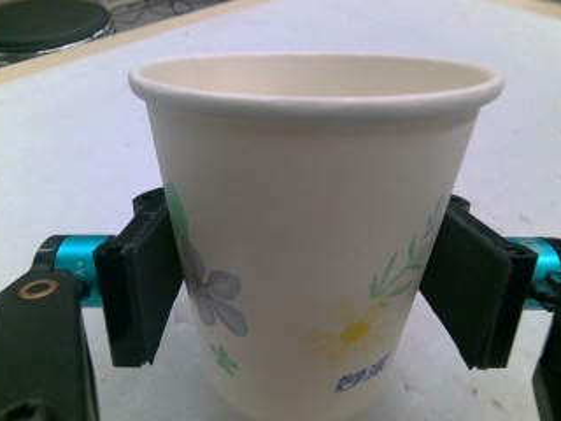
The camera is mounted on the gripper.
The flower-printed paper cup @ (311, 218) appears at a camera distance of 55 millimeters.
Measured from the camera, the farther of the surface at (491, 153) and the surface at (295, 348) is the surface at (491, 153).
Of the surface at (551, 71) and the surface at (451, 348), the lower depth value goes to the surface at (451, 348).
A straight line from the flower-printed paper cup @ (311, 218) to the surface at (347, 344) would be 30 millimeters long.
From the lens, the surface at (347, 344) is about 72 millimeters away.
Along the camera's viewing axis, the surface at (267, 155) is 50 millimeters out.
